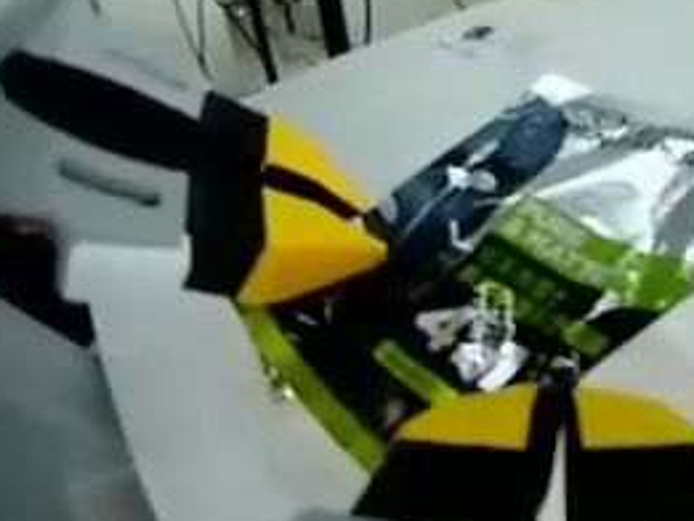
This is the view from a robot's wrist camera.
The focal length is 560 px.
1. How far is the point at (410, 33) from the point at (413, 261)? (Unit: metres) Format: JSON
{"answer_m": 0.33}
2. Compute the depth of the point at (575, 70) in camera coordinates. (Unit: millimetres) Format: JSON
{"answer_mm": 347}
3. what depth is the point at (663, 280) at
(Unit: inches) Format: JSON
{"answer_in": 5}
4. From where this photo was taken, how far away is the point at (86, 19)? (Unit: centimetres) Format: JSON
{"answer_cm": 14}
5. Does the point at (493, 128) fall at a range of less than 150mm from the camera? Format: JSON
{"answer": false}
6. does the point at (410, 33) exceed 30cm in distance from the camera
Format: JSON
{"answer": true}
